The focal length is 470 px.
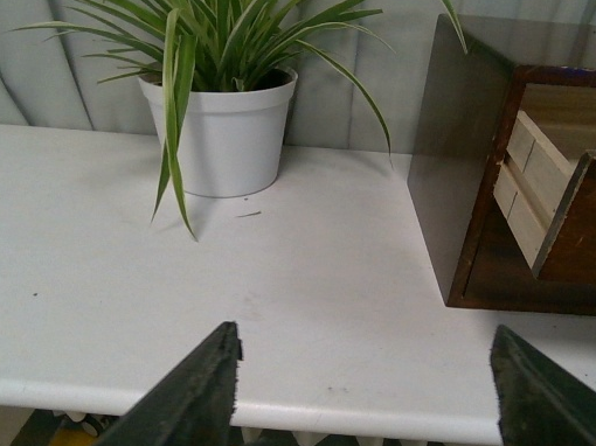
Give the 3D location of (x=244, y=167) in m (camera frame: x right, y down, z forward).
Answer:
(-0.061, -0.064, 0.551)

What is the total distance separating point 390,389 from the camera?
32.5 cm

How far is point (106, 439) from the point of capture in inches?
2.55

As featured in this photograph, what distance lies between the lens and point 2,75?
68.8 centimetres

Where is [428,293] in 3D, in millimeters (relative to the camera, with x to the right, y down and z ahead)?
(120, 65, 421)

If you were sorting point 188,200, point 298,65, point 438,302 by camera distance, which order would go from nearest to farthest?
1. point 438,302
2. point 188,200
3. point 298,65

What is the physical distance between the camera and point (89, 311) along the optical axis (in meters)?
0.386

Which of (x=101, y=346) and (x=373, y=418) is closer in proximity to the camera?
(x=373, y=418)

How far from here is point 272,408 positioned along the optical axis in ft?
1.011

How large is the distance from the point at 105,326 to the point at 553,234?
1.070 ft

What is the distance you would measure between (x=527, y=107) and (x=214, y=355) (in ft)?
1.008

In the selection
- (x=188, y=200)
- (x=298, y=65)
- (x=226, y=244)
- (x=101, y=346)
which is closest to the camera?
(x=101, y=346)

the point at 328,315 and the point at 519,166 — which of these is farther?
the point at 328,315

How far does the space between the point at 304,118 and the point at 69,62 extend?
334mm

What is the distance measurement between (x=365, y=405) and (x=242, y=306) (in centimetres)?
13.9

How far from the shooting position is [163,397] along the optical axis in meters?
0.073

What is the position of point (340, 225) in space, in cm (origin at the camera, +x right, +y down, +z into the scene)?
(4.8, 0.4, 52.4)

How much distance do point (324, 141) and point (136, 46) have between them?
0.283 m

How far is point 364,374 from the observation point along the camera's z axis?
33.7cm

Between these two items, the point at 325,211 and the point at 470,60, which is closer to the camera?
the point at 470,60

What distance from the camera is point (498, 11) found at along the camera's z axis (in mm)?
571

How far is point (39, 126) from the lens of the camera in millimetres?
727

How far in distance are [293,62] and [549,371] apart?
602 millimetres
